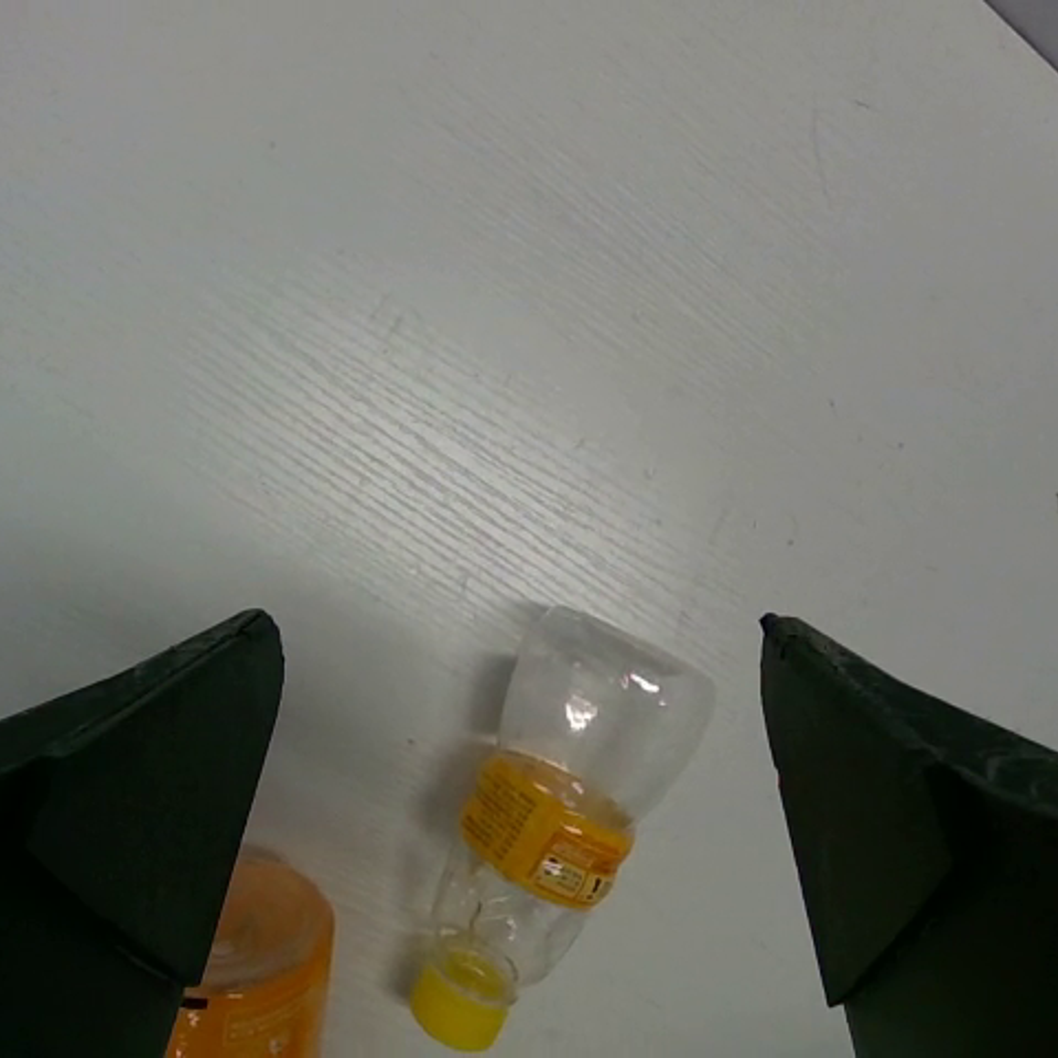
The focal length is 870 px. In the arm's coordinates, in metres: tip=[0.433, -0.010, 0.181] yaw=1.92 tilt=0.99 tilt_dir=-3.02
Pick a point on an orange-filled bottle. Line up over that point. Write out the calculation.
Orange-filled bottle: pixel (258, 1001)
Going straight down, the gripper lands at: (384, 613)
Gap right in the picture ≈ -0.041 m
Gap up in the picture ≈ -0.100 m
Picture right, in the arm's axes = (cos(yaw), sin(yaw)) = (cos(1.92), sin(1.92)) = (-0.342, 0.940)
Picture up, in the arm's axes = (-sin(yaw), cos(yaw)) = (-0.940, -0.342)
Move = gap right * picture right + gap up * picture up = -0.041 * (-0.342, 0.940) + (-0.100) * (-0.940, -0.342) = (0.108, -0.004) m
Target = tip + move = (0.433, -0.010) + (0.108, -0.004) = (0.541, -0.014) m
Distance to move = sqrt(0.108^2 + (-0.004)^2) = 0.108 m
Lined up already (within 0.02 m)? 0.108 >= 0.02, so no
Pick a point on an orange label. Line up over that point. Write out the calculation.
Orange label: pixel (552, 847)
Going straight down, the gripper lands at: (384, 613)
Gap right in the picture ≈ 0.045 m
Gap up in the picture ≈ -0.071 m
Picture right, in the arm's axes = (cos(yaw), sin(yaw)) = (cos(1.92), sin(1.92)) = (-0.342, 0.940)
Picture up, in the arm's axes = (-sin(yaw), cos(yaw)) = (-0.940, -0.342)
Move = gap right * picture right + gap up * picture up = 0.045 * (-0.342, 0.940) + (-0.071) * (-0.940, -0.342) = (0.051, 0.067) m
Target = tip + move = (0.433, -0.010) + (0.051, 0.067) = (0.484, 0.057) m
Distance to move = sqrt(0.051^2 + 0.067^2) = 0.084 m
Lined up already (within 0.02 m)? 0.084 >= 0.02, so no
